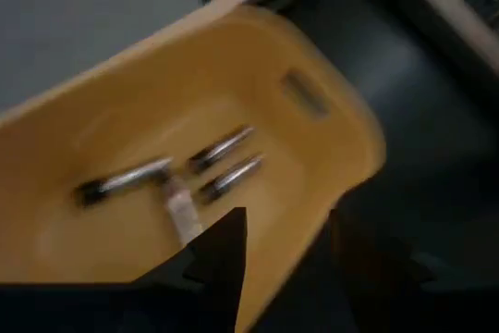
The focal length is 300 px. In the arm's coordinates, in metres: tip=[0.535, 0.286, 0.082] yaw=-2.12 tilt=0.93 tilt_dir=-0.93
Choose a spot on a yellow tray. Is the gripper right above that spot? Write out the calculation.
Yellow tray: pixel (146, 120)
Where the gripper would land: (224, 256)
Gap right in the image ≈ -0.053 m
Gap up in the image ≈ 0.060 m
Image right, in the arm's axes = (cos(yaw), sin(yaw)) = (cos(-2.12), sin(-2.12)) = (-0.522, -0.853)
Image up, in the arm's axes = (-sin(yaw), cos(yaw)) = (0.853, -0.522)
Move = gap right × image right + gap up × image up = -0.053 × (-0.522, -0.853) + 0.060 × (0.853, -0.522) = (0.079, 0.014) m
New position = tip + move = (0.535, 0.286) + (0.079, 0.014) = (0.614, 0.300) m
Length of the move = √(0.079² + 0.014²) = 0.080 m
Lined up (within 0.02 m)? 0.080 ≥ 0.02, so no
